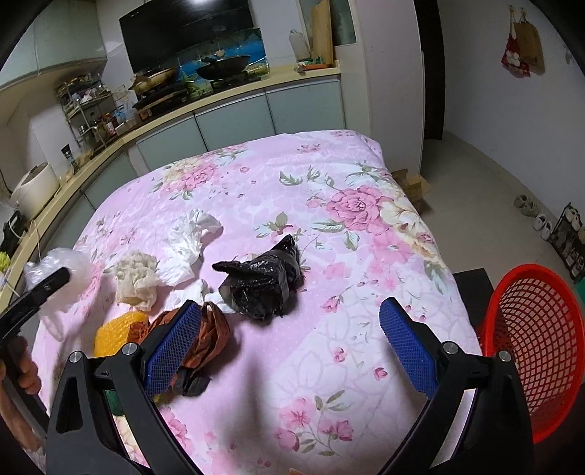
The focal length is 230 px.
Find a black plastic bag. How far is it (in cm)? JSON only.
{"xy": [261, 281], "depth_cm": 14.9}
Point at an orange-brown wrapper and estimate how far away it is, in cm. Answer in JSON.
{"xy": [205, 339], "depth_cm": 13.4}
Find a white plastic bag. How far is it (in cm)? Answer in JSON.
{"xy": [190, 244], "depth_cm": 23.2}
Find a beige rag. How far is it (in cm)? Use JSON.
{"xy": [136, 274], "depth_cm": 18.9}
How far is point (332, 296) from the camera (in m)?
0.174
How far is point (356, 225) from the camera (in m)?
0.220
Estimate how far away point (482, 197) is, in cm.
111.7
